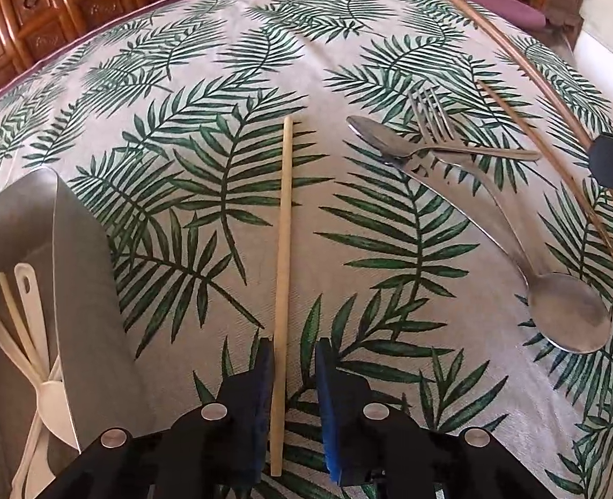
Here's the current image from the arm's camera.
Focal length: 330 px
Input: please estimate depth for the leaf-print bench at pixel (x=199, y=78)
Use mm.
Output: Maybe 241 millimetres.
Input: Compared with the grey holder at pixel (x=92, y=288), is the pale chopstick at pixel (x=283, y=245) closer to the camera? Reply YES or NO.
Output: NO
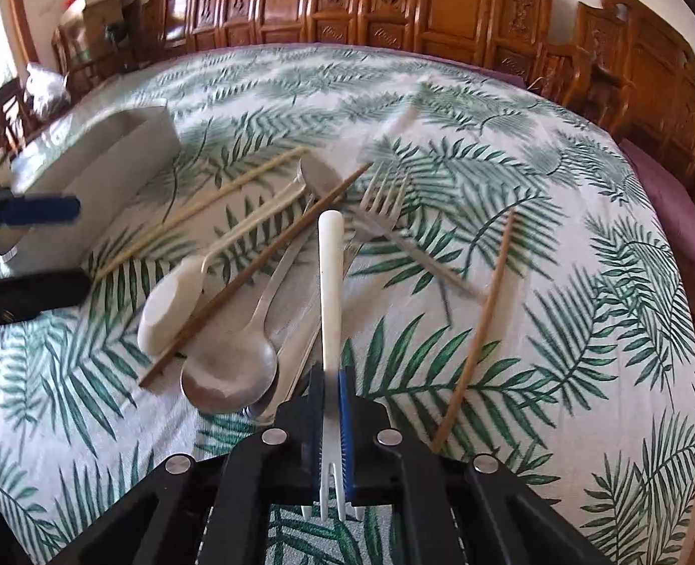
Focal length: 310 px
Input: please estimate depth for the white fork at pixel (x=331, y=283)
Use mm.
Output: Maybe 130 millimetres.
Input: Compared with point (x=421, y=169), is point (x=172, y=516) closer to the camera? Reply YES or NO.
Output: YES
